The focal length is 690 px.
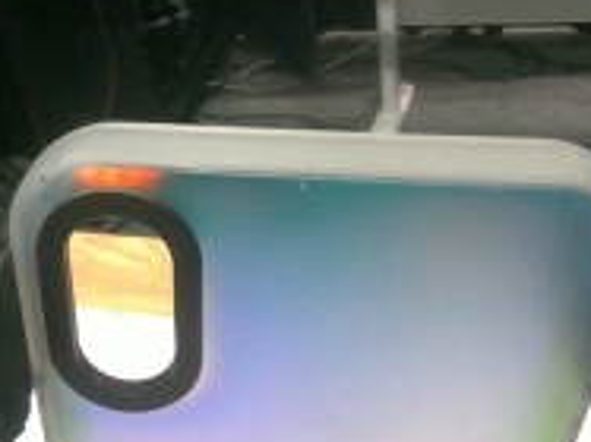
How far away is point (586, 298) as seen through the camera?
76mm

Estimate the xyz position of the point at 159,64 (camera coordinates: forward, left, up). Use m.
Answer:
(1.751, 0.354, 0.406)

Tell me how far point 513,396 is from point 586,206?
25mm

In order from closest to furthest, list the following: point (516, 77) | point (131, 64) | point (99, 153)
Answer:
point (99, 153), point (131, 64), point (516, 77)

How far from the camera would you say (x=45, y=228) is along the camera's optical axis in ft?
0.23

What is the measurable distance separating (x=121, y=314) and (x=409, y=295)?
15.24 inches

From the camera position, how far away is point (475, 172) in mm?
69

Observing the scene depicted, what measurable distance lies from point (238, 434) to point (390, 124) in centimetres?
170.7

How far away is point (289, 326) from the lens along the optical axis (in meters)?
0.08

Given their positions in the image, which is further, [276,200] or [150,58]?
[150,58]

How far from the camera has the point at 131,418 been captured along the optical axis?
0.08 m

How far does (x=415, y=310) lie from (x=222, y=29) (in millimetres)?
2166

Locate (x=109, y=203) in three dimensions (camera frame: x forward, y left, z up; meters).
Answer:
(0.068, 0.019, 0.002)

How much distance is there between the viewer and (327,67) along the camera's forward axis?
2089mm

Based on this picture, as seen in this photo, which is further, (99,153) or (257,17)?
(257,17)

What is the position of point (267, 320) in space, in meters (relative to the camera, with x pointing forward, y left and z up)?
(0.075, 0.003, -0.011)

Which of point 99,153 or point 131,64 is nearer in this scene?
point 99,153

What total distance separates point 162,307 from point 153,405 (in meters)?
0.40

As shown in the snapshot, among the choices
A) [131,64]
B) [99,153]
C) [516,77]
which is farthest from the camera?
[516,77]

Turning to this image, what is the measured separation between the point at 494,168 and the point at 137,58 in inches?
64.87

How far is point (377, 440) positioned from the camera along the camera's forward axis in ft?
0.28

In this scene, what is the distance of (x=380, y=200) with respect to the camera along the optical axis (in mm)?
69

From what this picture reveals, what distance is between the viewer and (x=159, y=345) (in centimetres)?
41.4
